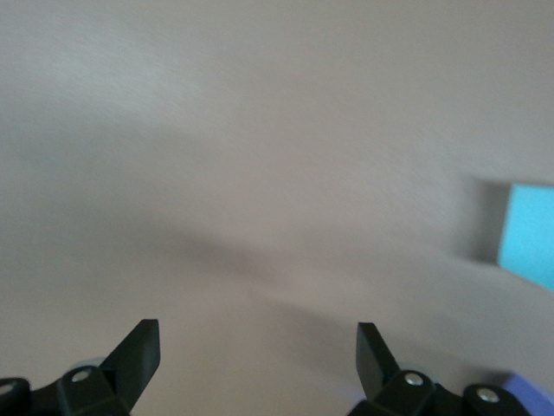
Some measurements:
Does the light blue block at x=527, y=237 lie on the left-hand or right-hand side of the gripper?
right
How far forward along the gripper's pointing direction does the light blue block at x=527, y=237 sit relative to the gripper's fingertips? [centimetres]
6.1 centimetres
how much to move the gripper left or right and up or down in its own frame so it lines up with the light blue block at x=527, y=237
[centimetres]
17.5 centimetres right, then 4.0 centimetres up
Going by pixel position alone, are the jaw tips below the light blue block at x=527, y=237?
yes
